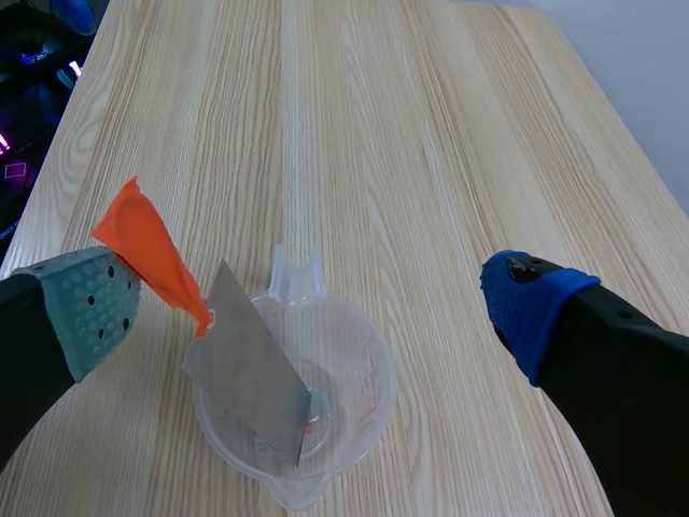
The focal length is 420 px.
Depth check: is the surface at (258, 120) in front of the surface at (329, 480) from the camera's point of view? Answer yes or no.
No.
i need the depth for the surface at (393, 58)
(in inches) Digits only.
20.0
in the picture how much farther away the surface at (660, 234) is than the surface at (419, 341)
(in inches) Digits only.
3.6
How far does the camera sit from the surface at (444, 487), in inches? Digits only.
10.2
